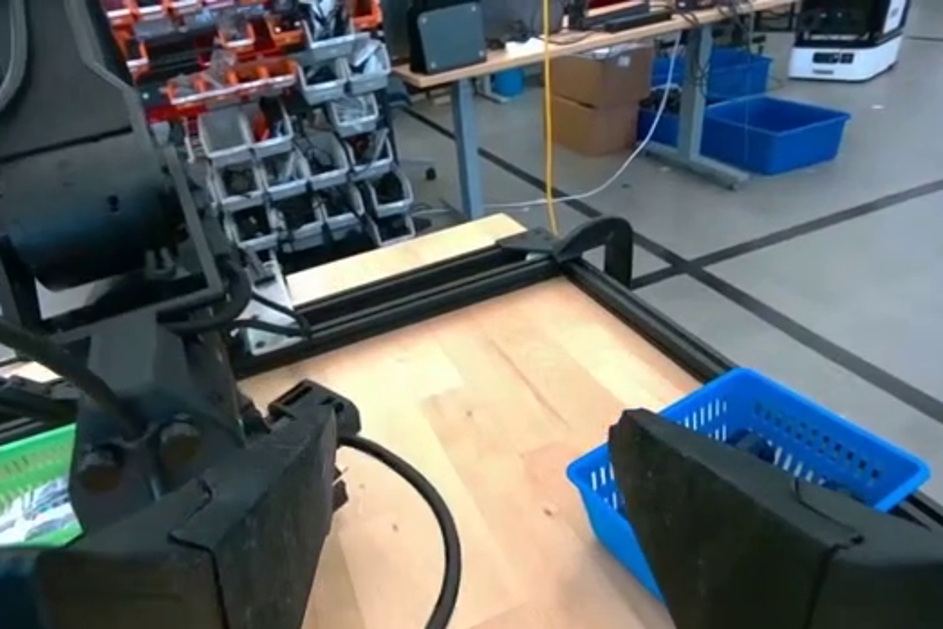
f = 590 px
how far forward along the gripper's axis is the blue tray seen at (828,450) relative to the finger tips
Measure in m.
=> 0.203 m
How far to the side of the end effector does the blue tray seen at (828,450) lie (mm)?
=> right 236 mm
